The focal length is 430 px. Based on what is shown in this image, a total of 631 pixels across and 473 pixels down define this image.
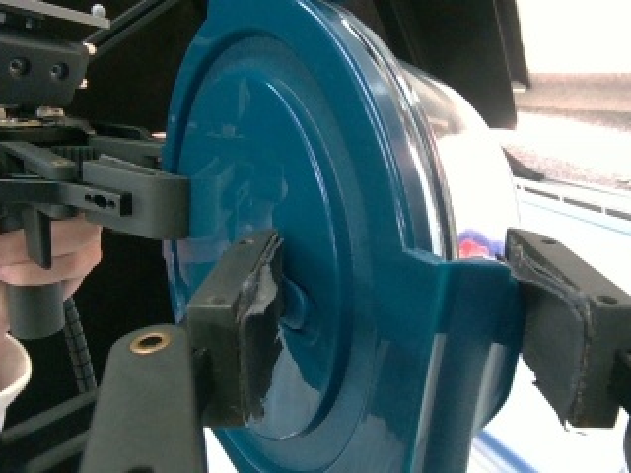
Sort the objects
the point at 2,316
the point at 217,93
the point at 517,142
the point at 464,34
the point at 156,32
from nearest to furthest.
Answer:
the point at 217,93 < the point at 2,316 < the point at 156,32 < the point at 464,34 < the point at 517,142

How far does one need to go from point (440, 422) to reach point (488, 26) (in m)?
1.436

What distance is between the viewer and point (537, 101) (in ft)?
5.404

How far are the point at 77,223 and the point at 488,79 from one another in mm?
1455

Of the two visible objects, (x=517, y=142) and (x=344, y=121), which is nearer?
(x=344, y=121)

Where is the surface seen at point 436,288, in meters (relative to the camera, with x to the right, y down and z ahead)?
(0.020, 0.008, 0.068)

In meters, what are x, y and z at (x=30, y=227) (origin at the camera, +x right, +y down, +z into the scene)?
(-0.114, -0.004, 0.184)

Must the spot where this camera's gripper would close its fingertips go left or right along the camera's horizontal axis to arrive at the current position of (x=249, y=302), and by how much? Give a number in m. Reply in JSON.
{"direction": "left", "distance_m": 0.031}

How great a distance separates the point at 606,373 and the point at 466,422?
0.95 inches

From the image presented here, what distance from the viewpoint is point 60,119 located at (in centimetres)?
22.2

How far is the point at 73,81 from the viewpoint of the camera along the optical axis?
221mm

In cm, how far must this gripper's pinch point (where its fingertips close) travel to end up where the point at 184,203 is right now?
9.8

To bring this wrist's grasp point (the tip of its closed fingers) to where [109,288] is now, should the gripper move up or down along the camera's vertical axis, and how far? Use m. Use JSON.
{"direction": "down", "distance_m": 0.134}

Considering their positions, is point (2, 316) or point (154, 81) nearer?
point (2, 316)

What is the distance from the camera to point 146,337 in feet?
0.223

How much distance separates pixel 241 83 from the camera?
0.409 ft

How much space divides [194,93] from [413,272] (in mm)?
135

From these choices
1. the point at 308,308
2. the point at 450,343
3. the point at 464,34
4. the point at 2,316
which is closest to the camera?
the point at 450,343

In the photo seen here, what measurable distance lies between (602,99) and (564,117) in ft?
0.455

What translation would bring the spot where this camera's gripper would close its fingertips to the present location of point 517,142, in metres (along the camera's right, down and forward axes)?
(0.747, -0.362, 1.445)

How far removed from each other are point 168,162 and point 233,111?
0.076 meters

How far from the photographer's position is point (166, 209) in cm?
16.7

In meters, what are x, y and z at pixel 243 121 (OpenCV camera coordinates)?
(-0.020, -0.033, 0.126)

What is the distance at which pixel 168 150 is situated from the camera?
0.192m

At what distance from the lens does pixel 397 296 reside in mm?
76

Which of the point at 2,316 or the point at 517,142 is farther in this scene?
the point at 517,142

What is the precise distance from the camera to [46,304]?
0.234 m
